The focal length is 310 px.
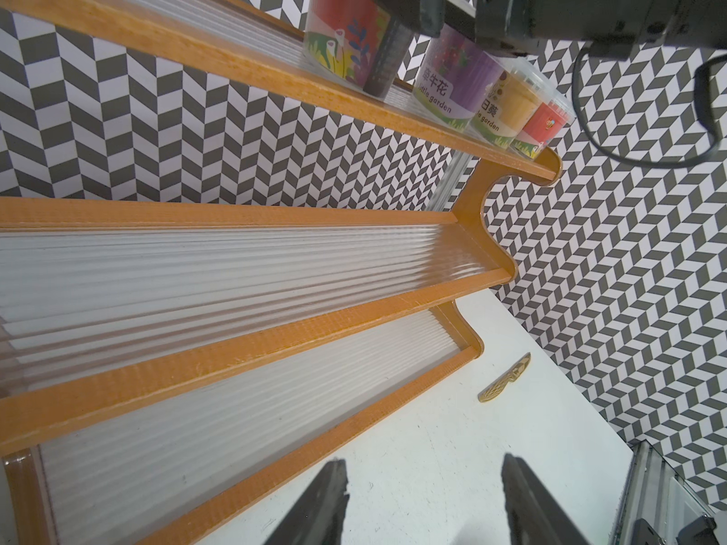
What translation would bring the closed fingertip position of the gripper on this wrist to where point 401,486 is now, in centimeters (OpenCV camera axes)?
(3.0, 16.8, 23.4)

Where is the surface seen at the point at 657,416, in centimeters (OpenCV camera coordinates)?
(57.9, 26.4, 51.0)

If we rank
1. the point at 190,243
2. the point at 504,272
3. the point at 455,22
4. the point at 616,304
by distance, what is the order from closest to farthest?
the point at 455,22 → the point at 190,243 → the point at 504,272 → the point at 616,304

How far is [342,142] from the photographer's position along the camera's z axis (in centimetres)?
60.9

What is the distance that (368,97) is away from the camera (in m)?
0.181

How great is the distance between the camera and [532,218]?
2.160ft

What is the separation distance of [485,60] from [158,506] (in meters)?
0.400

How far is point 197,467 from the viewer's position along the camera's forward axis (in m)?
0.278

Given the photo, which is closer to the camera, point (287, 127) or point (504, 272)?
point (504, 272)

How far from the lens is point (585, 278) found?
58.7cm

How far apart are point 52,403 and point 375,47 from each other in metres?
0.217

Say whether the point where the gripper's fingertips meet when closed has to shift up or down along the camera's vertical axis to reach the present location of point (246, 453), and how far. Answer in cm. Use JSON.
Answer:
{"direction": "down", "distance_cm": 10.4}

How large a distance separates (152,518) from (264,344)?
16.6 cm

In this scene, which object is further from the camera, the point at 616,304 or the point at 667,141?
the point at 616,304

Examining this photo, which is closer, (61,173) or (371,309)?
(371,309)

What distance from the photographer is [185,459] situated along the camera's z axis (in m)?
0.279

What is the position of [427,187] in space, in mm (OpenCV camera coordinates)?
(191, -222, 855)

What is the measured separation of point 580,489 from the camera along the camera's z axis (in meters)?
0.404

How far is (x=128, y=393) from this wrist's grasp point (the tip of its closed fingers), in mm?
142

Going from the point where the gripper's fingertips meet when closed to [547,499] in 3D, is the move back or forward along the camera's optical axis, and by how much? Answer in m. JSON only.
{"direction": "back", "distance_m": 0.027}

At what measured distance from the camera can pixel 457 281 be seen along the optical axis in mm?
351

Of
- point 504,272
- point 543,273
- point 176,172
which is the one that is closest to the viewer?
point 504,272

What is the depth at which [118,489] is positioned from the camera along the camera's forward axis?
25.4 cm

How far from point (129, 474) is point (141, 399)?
0.158 meters

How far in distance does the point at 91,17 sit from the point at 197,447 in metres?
0.292

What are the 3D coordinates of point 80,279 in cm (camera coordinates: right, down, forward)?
(-15.9, 0.5, 20.0)

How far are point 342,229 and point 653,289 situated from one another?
1.943 ft
